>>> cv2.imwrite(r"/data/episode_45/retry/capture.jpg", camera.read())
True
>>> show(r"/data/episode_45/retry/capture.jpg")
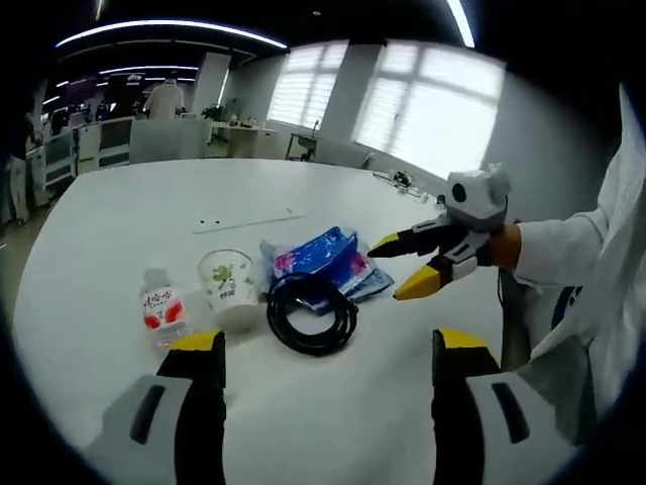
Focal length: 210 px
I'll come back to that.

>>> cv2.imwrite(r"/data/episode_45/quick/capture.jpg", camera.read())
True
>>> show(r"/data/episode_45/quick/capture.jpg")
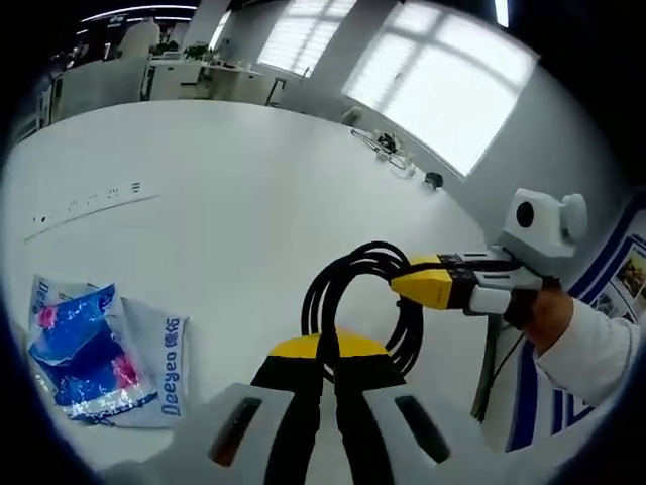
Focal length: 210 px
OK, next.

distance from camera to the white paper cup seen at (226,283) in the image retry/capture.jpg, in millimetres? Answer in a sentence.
The white paper cup seen at (226,283) in the image retry/capture.jpg sits about 207 mm away.
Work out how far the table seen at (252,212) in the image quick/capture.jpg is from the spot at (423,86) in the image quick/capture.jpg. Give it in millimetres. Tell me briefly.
~2271 mm
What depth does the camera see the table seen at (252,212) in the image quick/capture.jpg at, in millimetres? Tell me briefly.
309 mm, roughly.
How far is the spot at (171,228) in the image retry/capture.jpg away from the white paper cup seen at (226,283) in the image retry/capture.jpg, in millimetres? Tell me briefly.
240 mm
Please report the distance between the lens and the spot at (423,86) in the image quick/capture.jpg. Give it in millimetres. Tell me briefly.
1594 mm, roughly.
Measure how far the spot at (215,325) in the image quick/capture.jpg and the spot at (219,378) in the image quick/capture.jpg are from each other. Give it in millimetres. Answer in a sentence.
It comes to 53 mm.
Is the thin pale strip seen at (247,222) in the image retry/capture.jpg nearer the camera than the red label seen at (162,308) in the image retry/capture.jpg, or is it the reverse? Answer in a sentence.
The closer one is the red label.
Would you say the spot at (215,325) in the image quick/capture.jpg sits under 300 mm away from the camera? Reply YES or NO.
YES
